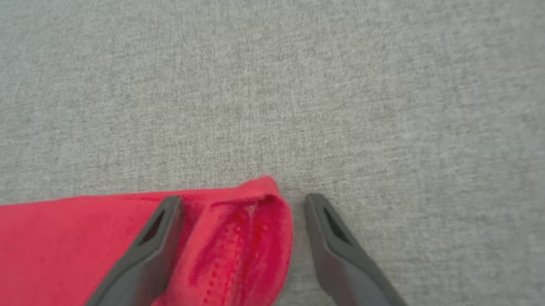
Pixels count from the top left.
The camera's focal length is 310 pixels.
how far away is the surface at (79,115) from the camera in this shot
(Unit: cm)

12.3 centimetres, roughly.

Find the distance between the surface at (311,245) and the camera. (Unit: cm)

Approximately 9.6 centimetres.

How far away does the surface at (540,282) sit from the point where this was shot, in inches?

I'd say 3.4 inches.

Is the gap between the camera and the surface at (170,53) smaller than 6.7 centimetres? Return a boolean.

false

